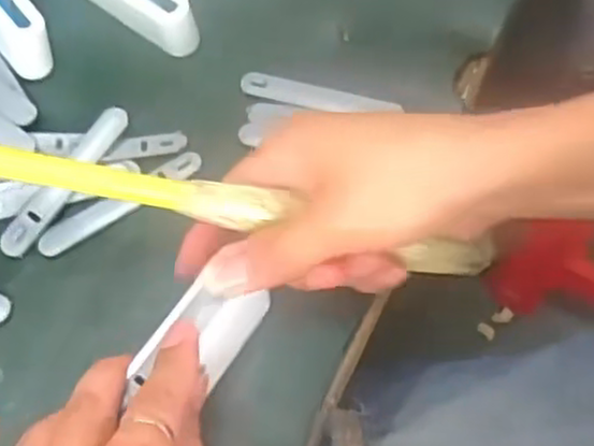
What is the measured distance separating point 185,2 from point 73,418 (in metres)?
0.24

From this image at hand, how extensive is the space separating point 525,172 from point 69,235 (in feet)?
0.76

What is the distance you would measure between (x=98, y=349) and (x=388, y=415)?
0.587 feet

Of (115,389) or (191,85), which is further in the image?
(191,85)

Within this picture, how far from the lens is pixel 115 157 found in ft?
1.39

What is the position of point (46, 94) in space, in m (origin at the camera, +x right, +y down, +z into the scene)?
(-0.152, -0.079, 0.465)

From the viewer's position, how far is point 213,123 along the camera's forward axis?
44.6 cm

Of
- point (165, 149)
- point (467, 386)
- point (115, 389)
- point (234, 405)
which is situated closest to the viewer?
point (115, 389)

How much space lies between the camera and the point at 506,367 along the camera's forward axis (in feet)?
1.56

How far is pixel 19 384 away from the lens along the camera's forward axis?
38.4cm

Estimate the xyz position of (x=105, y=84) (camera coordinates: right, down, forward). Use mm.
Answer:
(-118, -86, 473)

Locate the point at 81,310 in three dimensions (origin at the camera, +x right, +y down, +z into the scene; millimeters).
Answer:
(-112, 44, 405)

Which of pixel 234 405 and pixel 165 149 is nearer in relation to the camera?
pixel 234 405

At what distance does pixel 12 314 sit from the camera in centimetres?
39.4

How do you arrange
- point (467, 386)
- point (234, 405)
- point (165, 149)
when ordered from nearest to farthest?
point (234, 405) < point (165, 149) < point (467, 386)

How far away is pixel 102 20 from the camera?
0.48 meters

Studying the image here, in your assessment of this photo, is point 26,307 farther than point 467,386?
No

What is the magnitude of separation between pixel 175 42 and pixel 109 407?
0.758ft

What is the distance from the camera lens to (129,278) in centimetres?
41.4

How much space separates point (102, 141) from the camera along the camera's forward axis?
0.42 meters

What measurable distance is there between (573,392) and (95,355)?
0.27m

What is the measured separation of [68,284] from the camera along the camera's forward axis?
406 mm

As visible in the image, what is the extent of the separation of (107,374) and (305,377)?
9.5 cm
